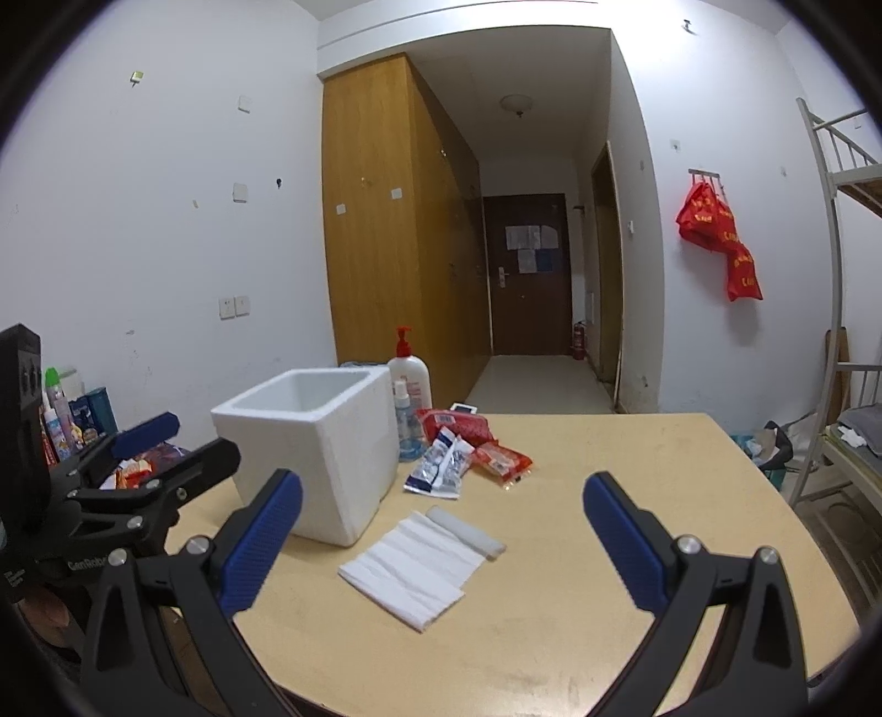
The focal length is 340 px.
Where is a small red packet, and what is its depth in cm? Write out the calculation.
Position in the image: (505, 460)
Edges: (476, 448), (524, 474)
Size in the image = sqrt((524 - 476)**2 + (474 - 448)**2) = 55 px
Physical size ~ 7.9 cm
Depth = focal length * physical size / size in the image = 340 * 7.9 / 55 = 48.8 cm
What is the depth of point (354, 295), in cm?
190.2
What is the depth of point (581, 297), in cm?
386.2
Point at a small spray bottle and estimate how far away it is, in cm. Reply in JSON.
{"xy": [405, 422], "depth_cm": 51.9}
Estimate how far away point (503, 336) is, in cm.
426.9
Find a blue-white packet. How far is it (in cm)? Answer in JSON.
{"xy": [441, 466], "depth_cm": 46.1}
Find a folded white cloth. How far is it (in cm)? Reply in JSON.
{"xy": [414, 568], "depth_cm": 30.1}
